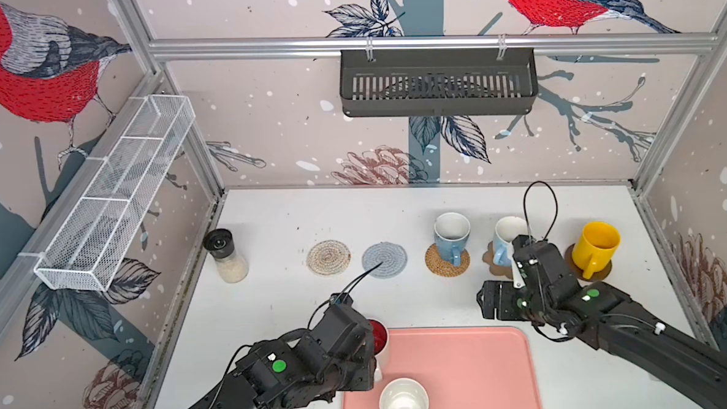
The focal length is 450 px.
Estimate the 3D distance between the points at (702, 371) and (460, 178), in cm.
85.3
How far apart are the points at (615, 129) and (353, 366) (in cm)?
90.4
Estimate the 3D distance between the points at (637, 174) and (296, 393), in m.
1.116
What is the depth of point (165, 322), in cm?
103.2
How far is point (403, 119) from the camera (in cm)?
111.6
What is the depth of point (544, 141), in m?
1.181
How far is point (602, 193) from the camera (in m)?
1.222
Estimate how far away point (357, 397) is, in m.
0.859
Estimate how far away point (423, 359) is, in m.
0.908
